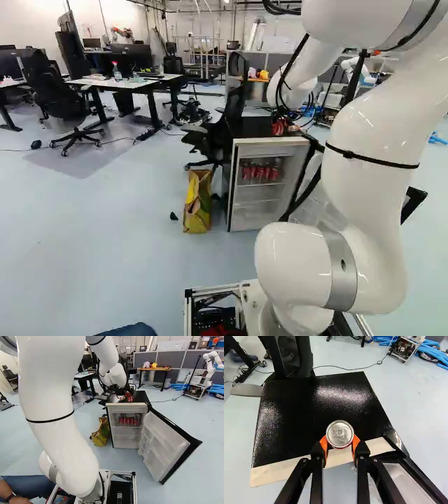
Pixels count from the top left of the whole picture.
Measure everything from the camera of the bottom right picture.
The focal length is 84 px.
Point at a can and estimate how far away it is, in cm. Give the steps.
Pixel: (340, 434)
Opposite edges: (329, 424), (350, 444)
Size in pixels = √((350 - 329)² + (444 - 424)²) = 29 px
Actual size ≈ 5.8 cm
Depth = focal length · actual size / size in pixels = 84 · 5.8 / 29 = 16.8 cm
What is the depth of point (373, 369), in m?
1.739
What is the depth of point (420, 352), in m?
2.049
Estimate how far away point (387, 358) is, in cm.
194.9
